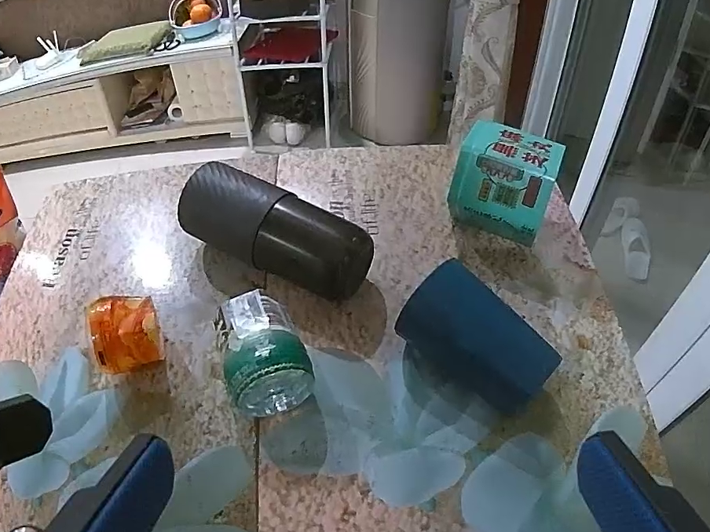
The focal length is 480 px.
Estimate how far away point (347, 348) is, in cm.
40.2
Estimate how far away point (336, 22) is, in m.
1.53
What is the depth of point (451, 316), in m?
0.35
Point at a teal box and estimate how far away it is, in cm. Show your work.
Pixel: (507, 169)
Edge pixels: (455, 165), (549, 196)
Size in pixels = sqrt((549 - 455)^2 + (196 - 165)^2) = 99 px
Actual size ≈ 8.9 cm
Depth = focal length * actual size / size in pixels = 480 * 8.9 / 99 = 43.2 cm
